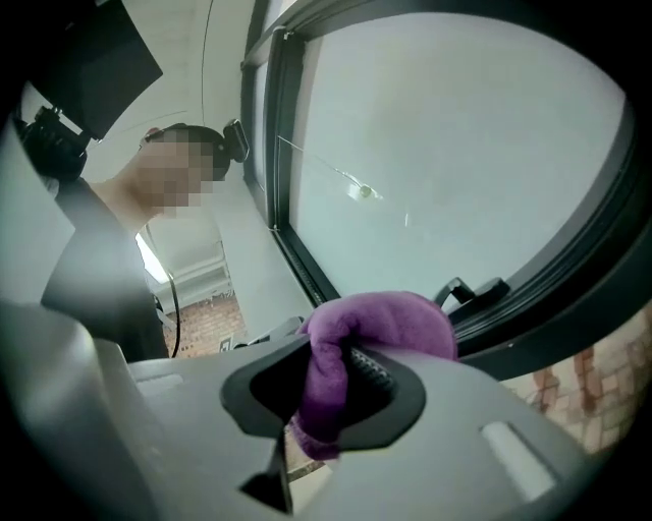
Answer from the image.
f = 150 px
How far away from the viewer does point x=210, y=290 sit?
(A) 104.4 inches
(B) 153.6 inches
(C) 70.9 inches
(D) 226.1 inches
C
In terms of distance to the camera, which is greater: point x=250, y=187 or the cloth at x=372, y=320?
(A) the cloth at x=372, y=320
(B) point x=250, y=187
B
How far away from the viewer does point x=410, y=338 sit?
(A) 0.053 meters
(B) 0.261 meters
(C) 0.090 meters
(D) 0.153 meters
C
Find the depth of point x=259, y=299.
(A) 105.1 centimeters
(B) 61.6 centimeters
B
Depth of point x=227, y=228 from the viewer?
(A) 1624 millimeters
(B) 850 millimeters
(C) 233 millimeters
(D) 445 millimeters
B
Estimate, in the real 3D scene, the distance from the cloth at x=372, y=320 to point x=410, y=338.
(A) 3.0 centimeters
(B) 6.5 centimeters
A
